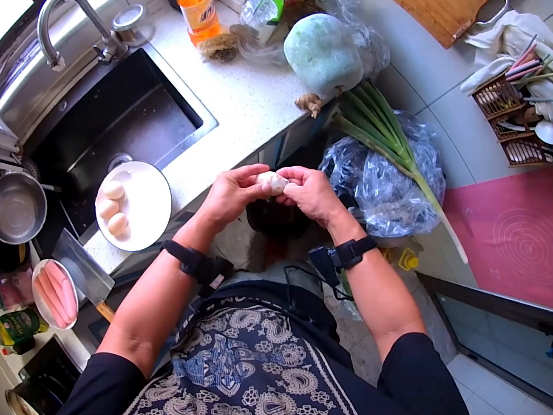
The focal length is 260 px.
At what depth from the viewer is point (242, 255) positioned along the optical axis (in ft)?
4.278

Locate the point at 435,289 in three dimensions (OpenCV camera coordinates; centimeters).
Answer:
(88.4, 43.4, 118.3)

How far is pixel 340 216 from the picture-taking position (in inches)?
15.55

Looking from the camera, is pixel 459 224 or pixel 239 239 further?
pixel 239 239

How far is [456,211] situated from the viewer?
0.734 metres

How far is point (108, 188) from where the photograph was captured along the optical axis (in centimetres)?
50.8

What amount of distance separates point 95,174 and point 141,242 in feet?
1.505

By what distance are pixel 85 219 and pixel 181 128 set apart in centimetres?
47.4

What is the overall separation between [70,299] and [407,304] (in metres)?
0.734

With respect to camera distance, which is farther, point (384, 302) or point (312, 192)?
point (312, 192)

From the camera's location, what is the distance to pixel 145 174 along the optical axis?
0.526 meters

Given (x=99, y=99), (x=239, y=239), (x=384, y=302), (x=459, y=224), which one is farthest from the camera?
(x=239, y=239)

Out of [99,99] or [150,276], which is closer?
[150,276]

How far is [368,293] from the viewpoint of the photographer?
0.353m

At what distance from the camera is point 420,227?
24.67 inches

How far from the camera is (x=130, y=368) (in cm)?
22.7

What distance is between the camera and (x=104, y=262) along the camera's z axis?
1.734 feet

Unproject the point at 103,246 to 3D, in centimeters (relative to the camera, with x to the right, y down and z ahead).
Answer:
(-42.0, 9.4, 53.1)

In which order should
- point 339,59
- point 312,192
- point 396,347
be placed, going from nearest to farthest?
point 396,347
point 312,192
point 339,59

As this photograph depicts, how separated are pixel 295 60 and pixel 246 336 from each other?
0.533m

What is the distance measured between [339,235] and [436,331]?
1499 millimetres

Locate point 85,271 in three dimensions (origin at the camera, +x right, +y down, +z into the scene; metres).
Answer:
(-0.489, 0.164, 0.523)

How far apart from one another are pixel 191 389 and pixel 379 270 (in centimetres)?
29.4
